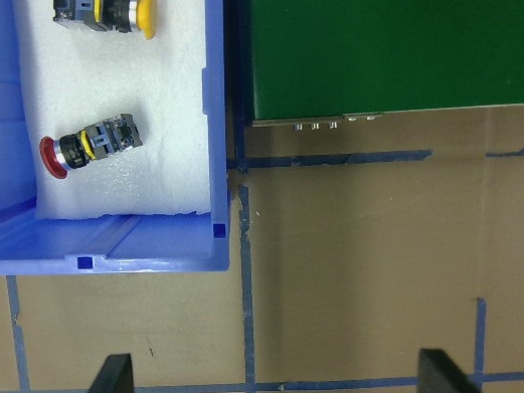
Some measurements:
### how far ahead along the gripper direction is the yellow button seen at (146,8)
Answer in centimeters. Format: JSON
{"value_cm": 23.9}

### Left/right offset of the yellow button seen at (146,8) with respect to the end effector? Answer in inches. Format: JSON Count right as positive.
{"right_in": -3.3}

